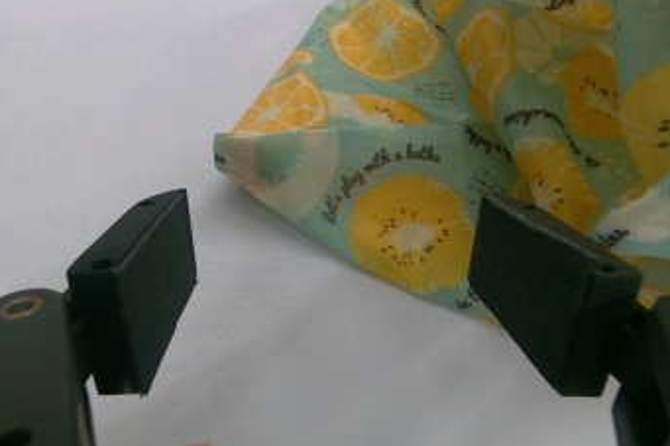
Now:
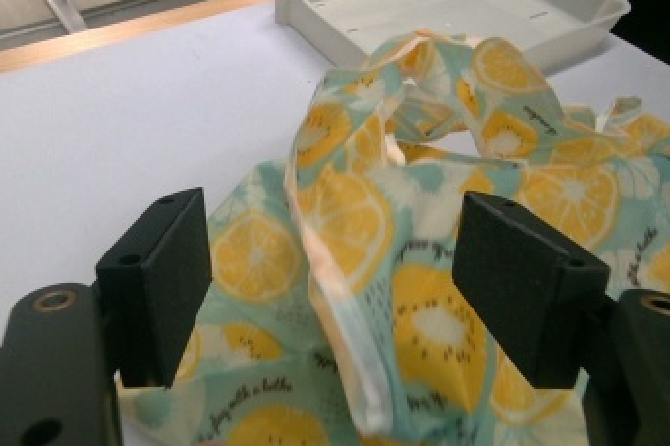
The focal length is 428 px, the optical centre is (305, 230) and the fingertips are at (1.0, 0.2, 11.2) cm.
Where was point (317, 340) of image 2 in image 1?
[469, 114]
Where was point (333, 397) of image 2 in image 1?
[486, 179]
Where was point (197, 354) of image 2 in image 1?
[326, 113]
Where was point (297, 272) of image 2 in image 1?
[437, 52]
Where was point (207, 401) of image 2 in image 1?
[340, 159]
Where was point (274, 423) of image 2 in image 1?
[411, 194]
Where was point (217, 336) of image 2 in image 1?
[346, 102]
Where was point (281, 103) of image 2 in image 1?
out of view
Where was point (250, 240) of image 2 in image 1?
[378, 20]
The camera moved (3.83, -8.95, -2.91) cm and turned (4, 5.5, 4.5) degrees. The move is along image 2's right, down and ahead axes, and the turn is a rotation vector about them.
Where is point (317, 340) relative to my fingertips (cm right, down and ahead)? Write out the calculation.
In image 1: (469, 114)
Lens distortion: small
Corrected for the turn = (469, 114) rotated by (-4, -5.5, -4.5) degrees = (413, 138)
Disparity in y = 138 − 340 = -202 px
Pixels from centre = 138 − 230 = -92 px
Depth = (focal length × move down − pixels from centre × move ahead) ÷ disparity = (428 × (-8.95) − (-92) × (-2.91)) ÷ (-202) = (-3830.6 − 267.72) ÷ (-202) = -4098.32 ÷ (-202) = 20.3 cm
Right of the camera = (x − centre x) × depth ÷ focal length = (317 − 305) × 20.3 ÷ 428 = 0.6 cm
Down from the camera = (y − centre y) × depth ÷ focal length = (340 − 230) × 20.3 ÷ 428 = 5.2 cm
From the fingertips = (right, down, depth) − fingertips = (0.6, 5.2, 20.3) − (1.0, 0.2, 11.2) = (-0.4, 5.0, 9.1) cm
Between the fingers? no
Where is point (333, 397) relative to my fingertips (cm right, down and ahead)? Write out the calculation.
In image 1: (486, 179)
Lens distortion: small
Corrected for the turn = (486, 179) rotated by (-4, -5.5, -4.5) degrees = (435, 198)
Disparity in y = 198 − 397 = -199 px
Pixels from centre = 198 − 230 = -32 px
Depth = (focal length × move down − pixels from centre × move ahead) ÷ disparity = (428 × (-8.95) − (-32) × (-2.91)) ÷ (-199) = (-3830.6 − 93.12) ÷ (-199) = -3923.72 ÷ (-199) = 19.7 cm
Right of the camera = (x − centre x) × depth ÷ focal length = (333 − 305) × 19.7 ÷ 428 = 1.3 cm
Down from the camera = (y − centre y) × depth ÷ focal length = (397 − 230) × 19.7 ÷ 428 = 7.7 cm
From the fingertips = (right, down, depth) − fingertips = (1.3, 7.7, 19.7) − (1.0, 0.2, 11.2) = (0.3, 7.5, 8.5) cm
Between the fingers? no
